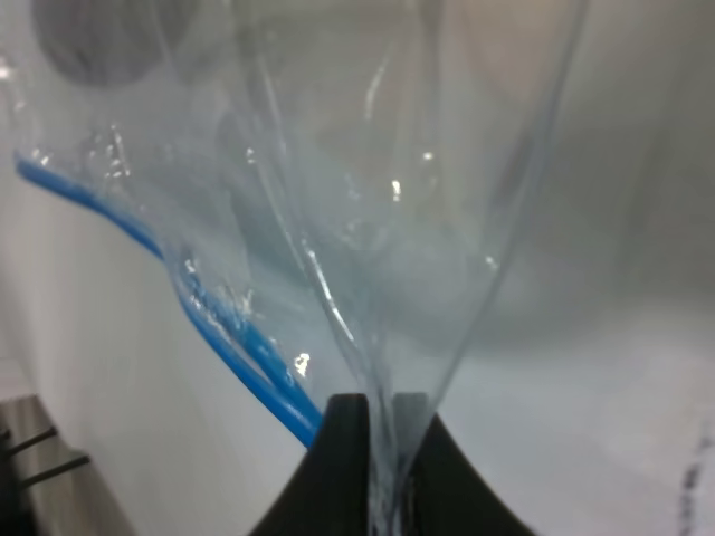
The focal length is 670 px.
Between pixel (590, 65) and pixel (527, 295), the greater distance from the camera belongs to pixel (527, 295).
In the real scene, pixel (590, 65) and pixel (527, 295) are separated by 5.3 cm, point to point.
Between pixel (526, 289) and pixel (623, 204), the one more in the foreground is pixel (623, 204).
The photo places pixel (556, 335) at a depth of 15.6 cm.
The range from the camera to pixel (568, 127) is 14.6 cm.
